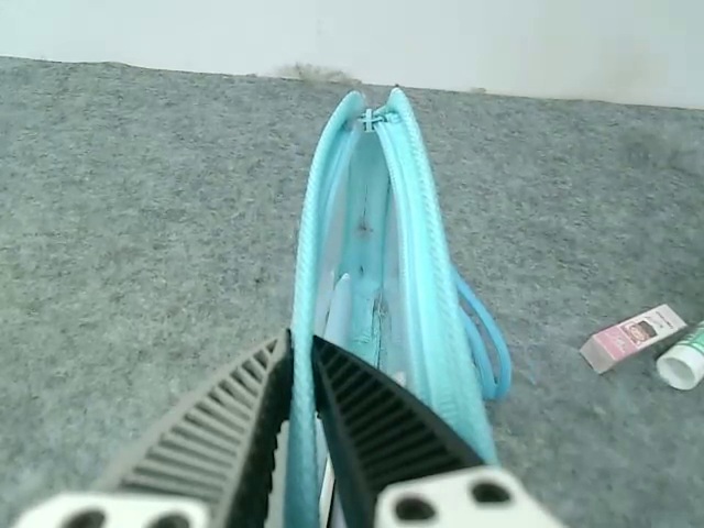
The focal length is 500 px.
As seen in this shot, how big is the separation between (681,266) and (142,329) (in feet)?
1.412

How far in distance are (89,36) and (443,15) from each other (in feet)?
1.286

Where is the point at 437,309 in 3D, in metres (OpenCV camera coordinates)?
(0.022, 0.009, 0.126)

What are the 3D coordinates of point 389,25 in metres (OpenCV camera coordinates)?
(0.045, -0.272, 0.548)

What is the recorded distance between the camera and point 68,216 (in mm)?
398

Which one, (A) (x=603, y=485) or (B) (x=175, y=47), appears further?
(B) (x=175, y=47)

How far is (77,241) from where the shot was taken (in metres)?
0.382

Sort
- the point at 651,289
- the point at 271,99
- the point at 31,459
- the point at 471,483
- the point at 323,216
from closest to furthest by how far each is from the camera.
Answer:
the point at 471,483 → the point at 323,216 → the point at 31,459 → the point at 651,289 → the point at 271,99

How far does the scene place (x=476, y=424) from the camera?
0.109m

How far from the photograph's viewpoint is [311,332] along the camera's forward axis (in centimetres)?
13.4

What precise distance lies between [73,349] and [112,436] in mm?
69

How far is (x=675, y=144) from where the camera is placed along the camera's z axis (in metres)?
0.538

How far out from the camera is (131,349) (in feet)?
1.083

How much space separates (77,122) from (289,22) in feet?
0.802

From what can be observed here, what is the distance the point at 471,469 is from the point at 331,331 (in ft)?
0.416

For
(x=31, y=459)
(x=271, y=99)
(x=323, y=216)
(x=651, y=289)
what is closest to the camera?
(x=323, y=216)

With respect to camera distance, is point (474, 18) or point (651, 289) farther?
point (474, 18)

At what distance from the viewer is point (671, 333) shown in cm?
35.5

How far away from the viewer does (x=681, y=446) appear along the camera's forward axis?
0.315 m

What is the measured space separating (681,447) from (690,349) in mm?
63

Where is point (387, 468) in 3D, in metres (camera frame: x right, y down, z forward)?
(0.007, 0.033, 0.085)

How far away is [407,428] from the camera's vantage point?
94 millimetres
